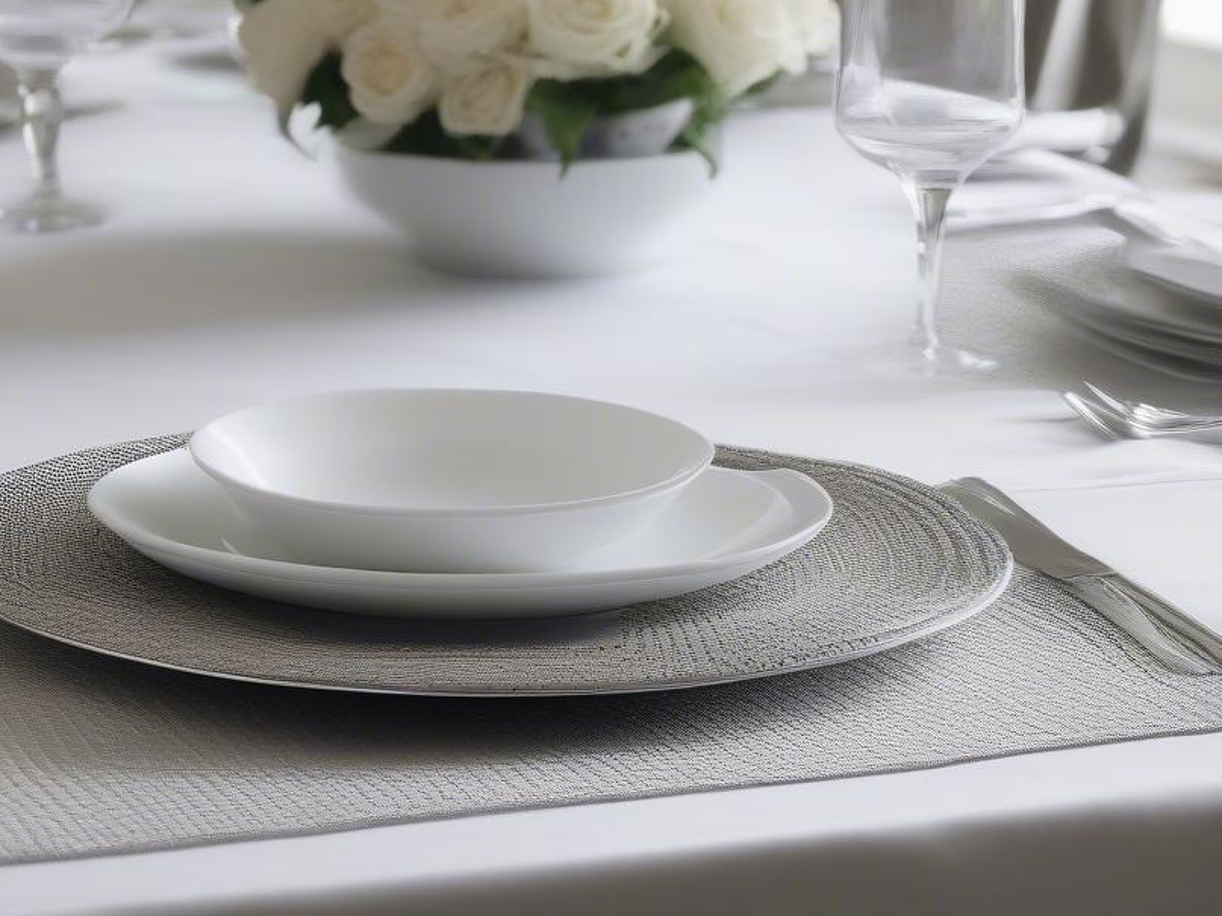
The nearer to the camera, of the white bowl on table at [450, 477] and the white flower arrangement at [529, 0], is the white bowl on table.
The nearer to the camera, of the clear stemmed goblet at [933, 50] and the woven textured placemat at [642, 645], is the woven textured placemat.
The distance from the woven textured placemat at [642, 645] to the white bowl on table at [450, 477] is 15 centimetres.
